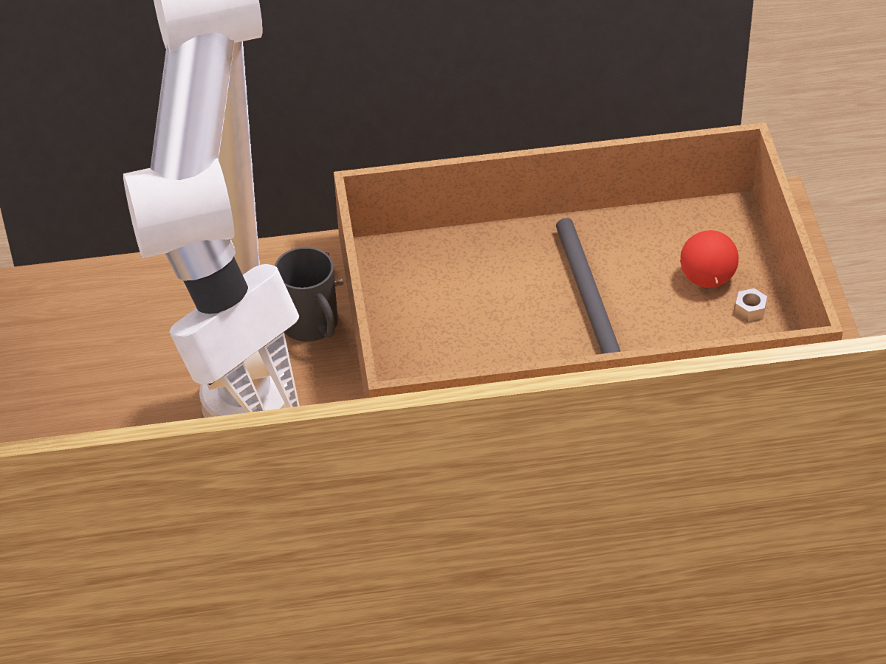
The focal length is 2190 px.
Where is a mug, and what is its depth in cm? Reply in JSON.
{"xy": [310, 292], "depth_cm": 285.6}
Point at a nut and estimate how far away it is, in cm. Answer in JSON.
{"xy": [751, 310], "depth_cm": 290.9}
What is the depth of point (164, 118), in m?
2.221
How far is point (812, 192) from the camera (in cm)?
408.3
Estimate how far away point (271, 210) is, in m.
3.492
